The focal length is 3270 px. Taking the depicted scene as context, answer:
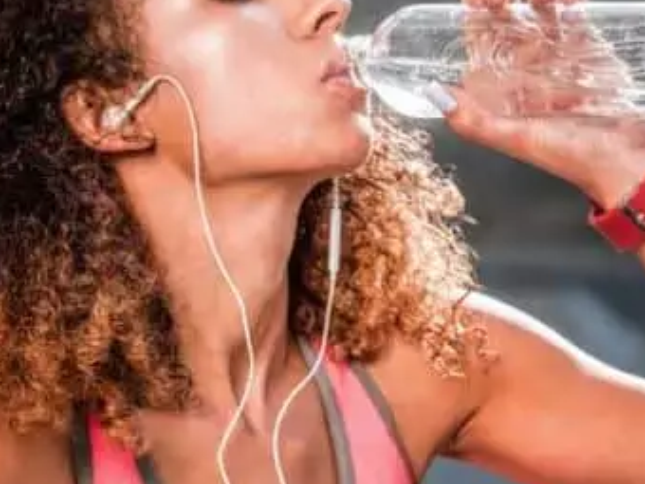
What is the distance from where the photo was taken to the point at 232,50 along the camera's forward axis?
3.31m

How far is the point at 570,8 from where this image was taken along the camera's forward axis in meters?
3.42

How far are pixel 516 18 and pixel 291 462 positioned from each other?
0.52m

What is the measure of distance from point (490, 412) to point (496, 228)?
15677 mm

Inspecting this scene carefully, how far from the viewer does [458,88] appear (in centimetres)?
332

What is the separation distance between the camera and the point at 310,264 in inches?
143

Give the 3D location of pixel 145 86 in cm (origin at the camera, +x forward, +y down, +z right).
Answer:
(329, -16, -18)

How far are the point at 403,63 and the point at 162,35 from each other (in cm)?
36

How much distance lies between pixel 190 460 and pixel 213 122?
34cm

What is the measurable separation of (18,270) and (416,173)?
24.9 inches

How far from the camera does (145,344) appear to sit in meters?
3.32

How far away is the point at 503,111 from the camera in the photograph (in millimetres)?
3324

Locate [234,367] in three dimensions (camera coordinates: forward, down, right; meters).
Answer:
(3.44, 0.13, -0.09)

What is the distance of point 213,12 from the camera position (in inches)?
130

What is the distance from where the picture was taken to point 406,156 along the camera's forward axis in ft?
12.4

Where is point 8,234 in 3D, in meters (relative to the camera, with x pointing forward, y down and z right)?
(3.27, -0.01, -0.31)

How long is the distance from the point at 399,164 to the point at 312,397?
36 centimetres

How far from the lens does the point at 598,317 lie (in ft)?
49.4
